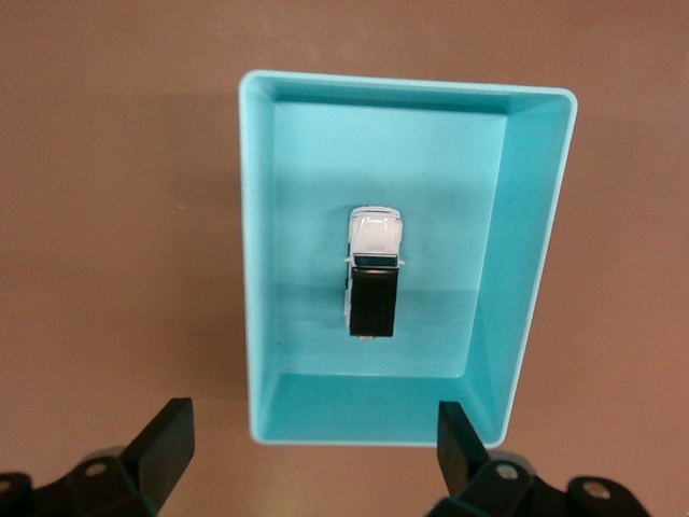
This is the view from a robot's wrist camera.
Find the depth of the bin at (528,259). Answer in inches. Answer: Its depth is about 13.8 inches.
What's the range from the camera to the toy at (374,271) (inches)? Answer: 14.9 inches or so.
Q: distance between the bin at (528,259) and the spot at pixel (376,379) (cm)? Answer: Roughly 22.2 centimeters.
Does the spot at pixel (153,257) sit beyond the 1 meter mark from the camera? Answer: no
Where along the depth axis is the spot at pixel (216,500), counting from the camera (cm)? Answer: Approximately 54.1 centimeters.
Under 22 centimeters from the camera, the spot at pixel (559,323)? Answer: no
